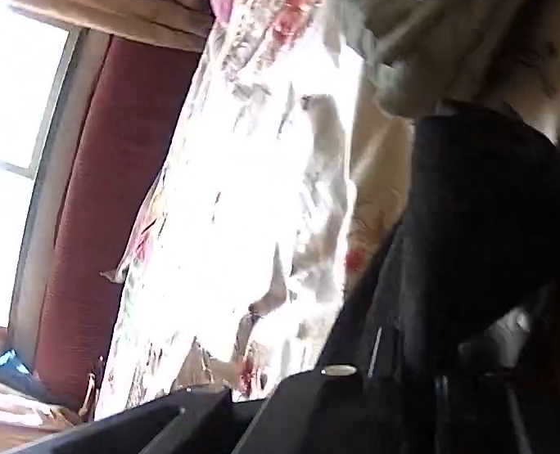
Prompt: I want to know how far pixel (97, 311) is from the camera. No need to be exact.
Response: Approx. 98 inches.

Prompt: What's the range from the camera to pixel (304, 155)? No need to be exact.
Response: Approx. 20 inches.

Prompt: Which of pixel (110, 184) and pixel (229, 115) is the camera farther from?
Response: Pixel (110, 184).

